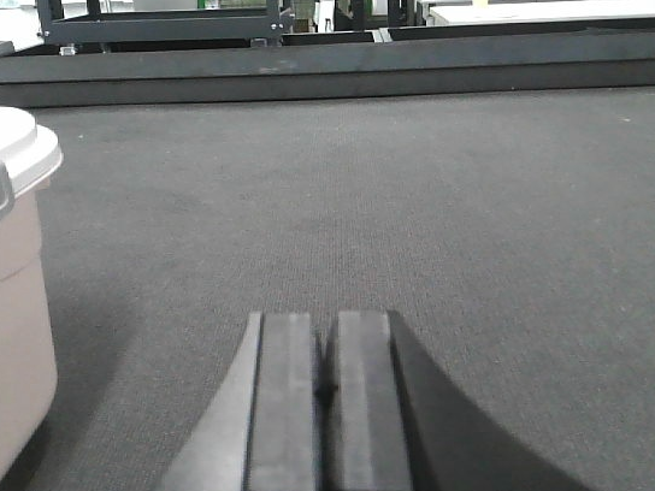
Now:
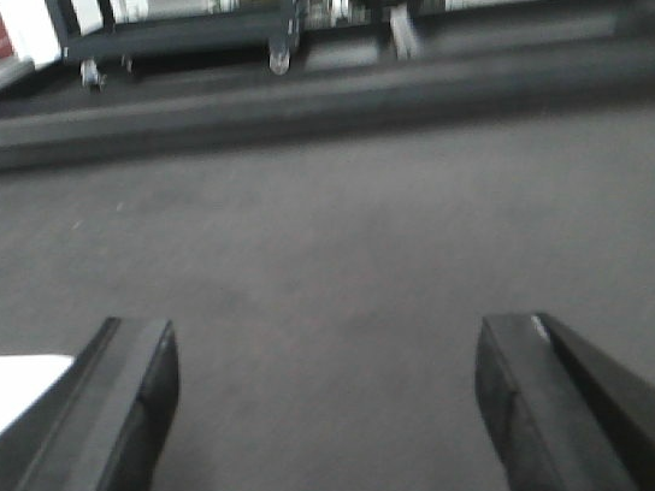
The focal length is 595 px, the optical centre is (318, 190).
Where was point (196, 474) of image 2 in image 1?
[124, 321]
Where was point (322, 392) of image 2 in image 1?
[265, 267]
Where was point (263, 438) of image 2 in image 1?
[199, 297]
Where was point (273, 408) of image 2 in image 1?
[214, 277]
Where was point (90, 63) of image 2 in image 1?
[70, 48]
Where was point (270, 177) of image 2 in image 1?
[237, 123]
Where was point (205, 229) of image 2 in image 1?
[165, 155]
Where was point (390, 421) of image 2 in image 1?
[333, 288]
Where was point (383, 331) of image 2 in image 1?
[335, 227]
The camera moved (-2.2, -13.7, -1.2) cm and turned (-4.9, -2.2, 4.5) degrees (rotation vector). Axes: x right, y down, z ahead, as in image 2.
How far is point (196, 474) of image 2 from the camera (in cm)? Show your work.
Match in image 1: (124, 321)
Lens distortion: small
Without the rotation = (124, 321) rotated by (4.9, 2.2, -4.5) degrees = (160, 281)
Shift in y = 281 − 474 = -193 px
Pixels from centre = 281 − 190 = 91 px
Depth = (focal length × move down − pixels from centre × move ahead) ÷ shift = (595 × (-13.7) − 91 × (-1.2)) ÷ (-193) = (-8151.5 − (-109.2)) ÷ (-193) = -8042.3 ÷ (-193) = 41.7 cm
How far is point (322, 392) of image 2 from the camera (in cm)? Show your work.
Match in image 1: (265, 267)
Lens distortion: small
Without the rotation = (265, 267) rotated by (4.9, 2.2, -4.5) degrees = (292, 219)
Shift in y = 219 − 392 = -173 px
Pixels from centre = 219 − 190 = 29 px
Depth = (focal length × move down − pixels from centre × move ahead) ÷ shift = (595 × (-13.7) − 29 × (-1.2)) ÷ (-173) = (-8151.5 − (-34.8)) ÷ (-173) = -8116.7 ÷ (-173) = 46.9 cm
